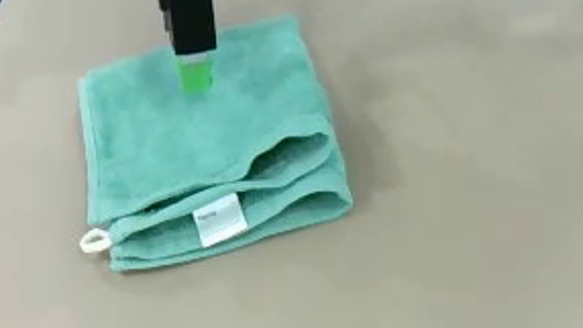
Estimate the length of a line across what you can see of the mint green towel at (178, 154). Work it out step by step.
Actual size: about 17.3 cm
Edge pixels: (87, 181), (332, 111)
Size in pixels = sqrt((332 - 87)^2 + (181 - 111)^2) = 255 px
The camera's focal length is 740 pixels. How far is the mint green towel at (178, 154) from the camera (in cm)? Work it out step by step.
Distance from the camera = focal length * actual size / size in pixels = 740 * 17.3 / 255 = 50.2 cm
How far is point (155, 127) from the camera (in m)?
0.51
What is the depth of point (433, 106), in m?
0.52
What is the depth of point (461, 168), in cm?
48.4
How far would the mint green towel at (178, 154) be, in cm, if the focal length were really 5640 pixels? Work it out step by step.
Distance from the camera = focal length * actual size / size in pixels = 5640 * 17.3 / 255 = 382.6 cm
